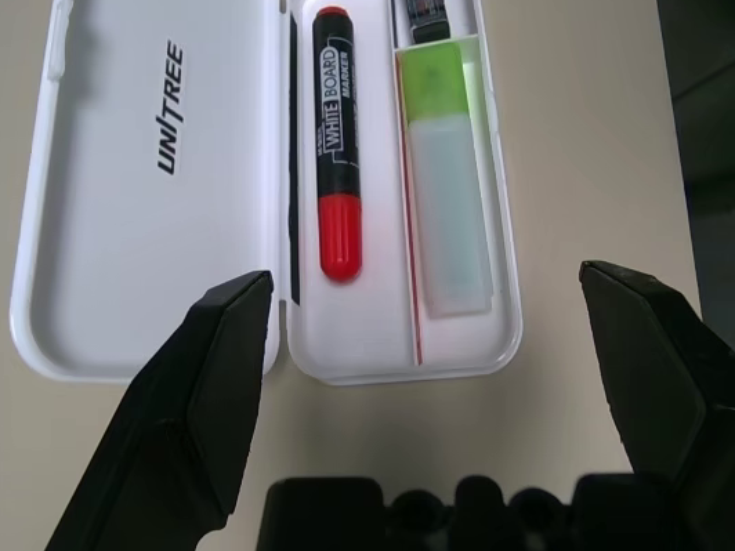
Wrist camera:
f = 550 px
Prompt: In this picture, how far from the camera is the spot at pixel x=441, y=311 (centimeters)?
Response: Its depth is about 20.5 centimeters.

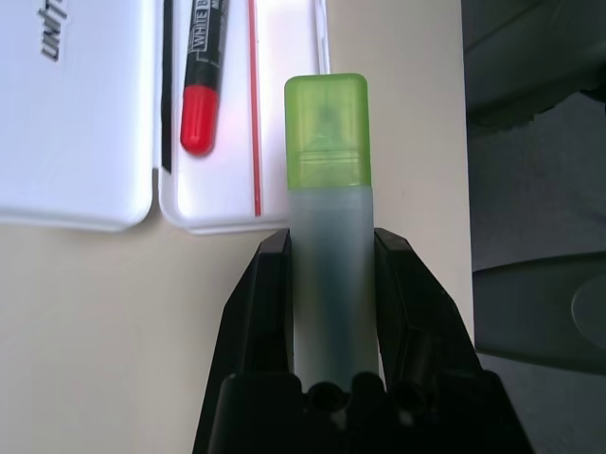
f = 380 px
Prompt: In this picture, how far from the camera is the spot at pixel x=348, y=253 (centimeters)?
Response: Its depth is about 11.1 centimeters.

